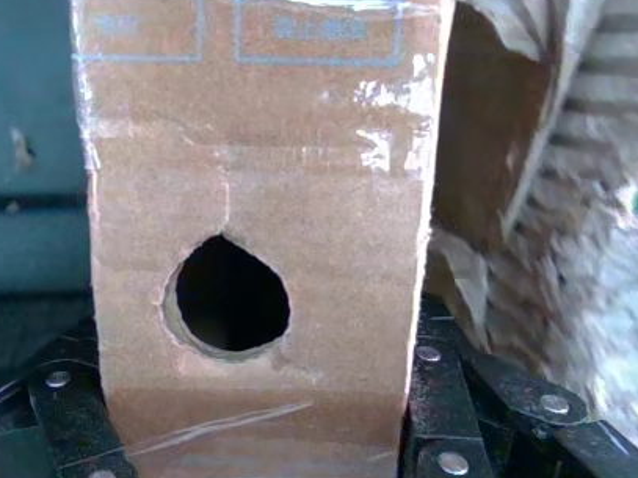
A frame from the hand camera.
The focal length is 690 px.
est. distance the box at (251, 97) to the spot at (563, 38) (millimeters): 56
closest to lens, the box at (251, 97) or the spot at (563, 38): box at (251, 97)
spatial distance the spot at (353, 91) to the spot at (604, 88) (millimeters): 52
the spot at (624, 295) camera range (millimeters): 125
